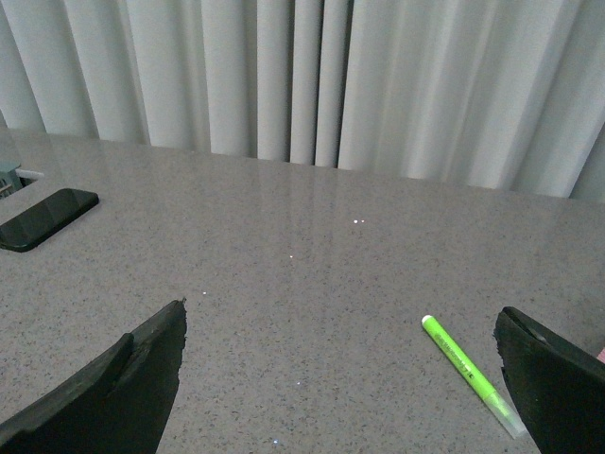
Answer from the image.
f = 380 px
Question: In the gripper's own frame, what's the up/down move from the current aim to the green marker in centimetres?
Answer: 21.5 down

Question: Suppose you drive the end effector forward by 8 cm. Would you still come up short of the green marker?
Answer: Yes

